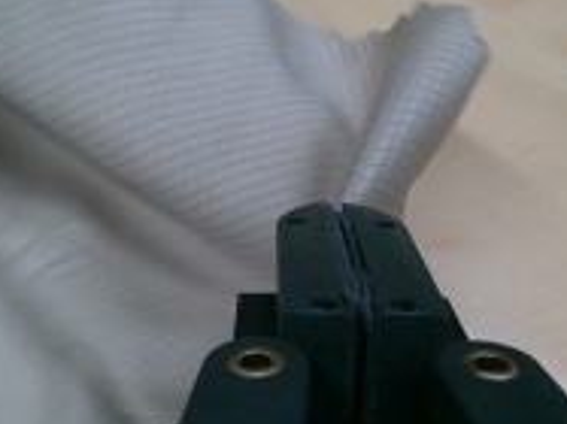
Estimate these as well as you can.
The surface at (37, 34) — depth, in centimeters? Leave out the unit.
15
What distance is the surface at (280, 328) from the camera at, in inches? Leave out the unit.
3
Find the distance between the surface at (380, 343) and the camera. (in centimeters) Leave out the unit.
8
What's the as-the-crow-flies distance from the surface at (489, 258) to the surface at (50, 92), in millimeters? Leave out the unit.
120
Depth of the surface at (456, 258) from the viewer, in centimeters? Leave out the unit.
18
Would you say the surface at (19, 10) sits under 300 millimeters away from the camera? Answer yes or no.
Yes.
